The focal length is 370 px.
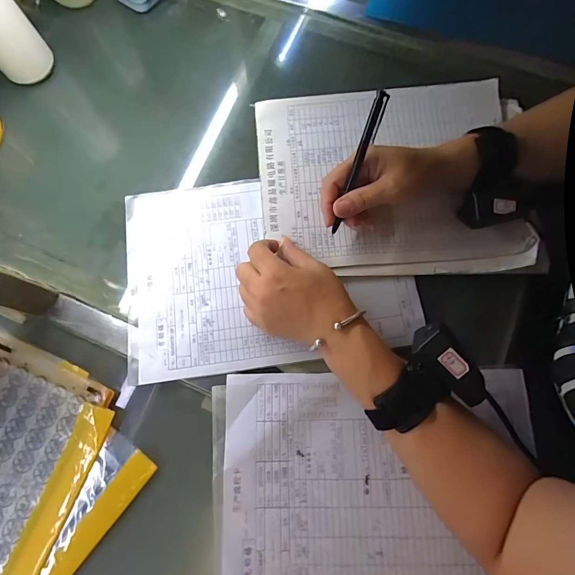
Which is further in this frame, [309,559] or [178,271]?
[178,271]

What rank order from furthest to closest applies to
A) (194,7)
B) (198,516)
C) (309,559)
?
(194,7) > (198,516) > (309,559)

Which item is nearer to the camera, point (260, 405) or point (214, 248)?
point (260, 405)

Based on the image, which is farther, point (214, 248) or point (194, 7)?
point (194, 7)

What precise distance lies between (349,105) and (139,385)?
0.399m

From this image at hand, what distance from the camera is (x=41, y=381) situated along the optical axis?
0.368 metres

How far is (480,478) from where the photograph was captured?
267 millimetres

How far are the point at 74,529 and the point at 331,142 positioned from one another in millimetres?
478

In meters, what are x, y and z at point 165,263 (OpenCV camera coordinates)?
(-0.136, -0.027, 0.409)

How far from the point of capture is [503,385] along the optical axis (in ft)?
1.184

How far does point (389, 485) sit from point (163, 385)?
23.7cm

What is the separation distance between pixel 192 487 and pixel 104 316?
0.198 m

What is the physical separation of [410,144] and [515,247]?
17.1cm

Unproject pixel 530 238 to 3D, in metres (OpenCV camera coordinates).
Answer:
(0.253, -0.051, 0.381)

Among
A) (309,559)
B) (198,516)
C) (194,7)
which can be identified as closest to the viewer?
(309,559)

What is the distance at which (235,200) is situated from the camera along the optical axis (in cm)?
42.8

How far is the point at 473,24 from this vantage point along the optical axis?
613mm

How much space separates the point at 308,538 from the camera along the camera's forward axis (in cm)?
32.9

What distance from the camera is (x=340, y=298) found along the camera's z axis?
323 millimetres

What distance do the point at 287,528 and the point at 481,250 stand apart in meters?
0.339

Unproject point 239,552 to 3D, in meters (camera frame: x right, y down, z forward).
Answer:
(-0.043, 0.239, 0.331)

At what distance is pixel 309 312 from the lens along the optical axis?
12.75 inches

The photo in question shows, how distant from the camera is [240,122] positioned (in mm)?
461
